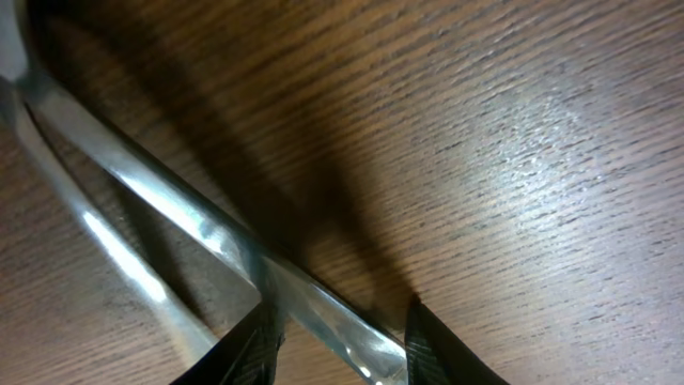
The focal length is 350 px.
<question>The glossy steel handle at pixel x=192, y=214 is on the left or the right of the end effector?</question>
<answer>left</answer>
